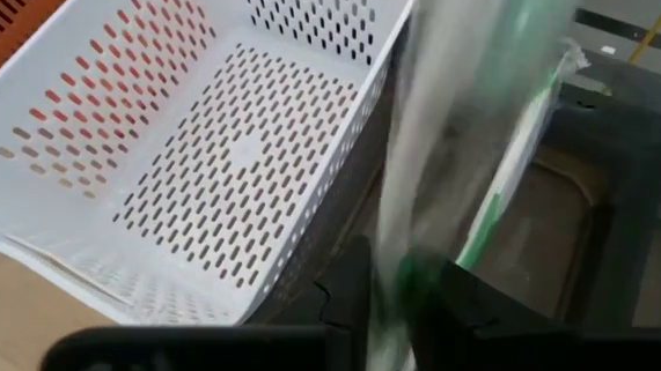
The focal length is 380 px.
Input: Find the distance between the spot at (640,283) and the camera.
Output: 17.3cm.
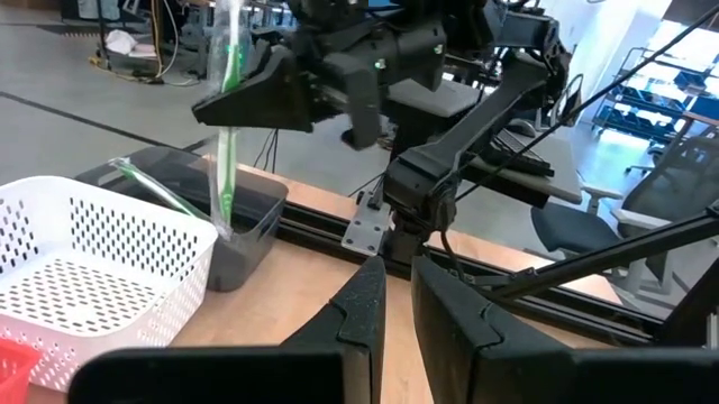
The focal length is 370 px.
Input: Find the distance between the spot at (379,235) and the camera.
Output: 52.0cm.
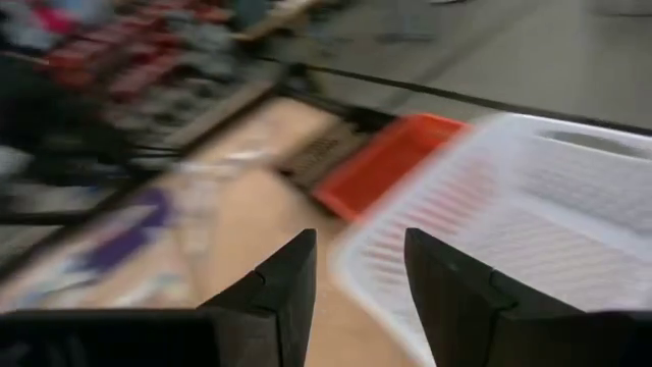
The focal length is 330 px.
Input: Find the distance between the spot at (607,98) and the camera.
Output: 154.5cm.
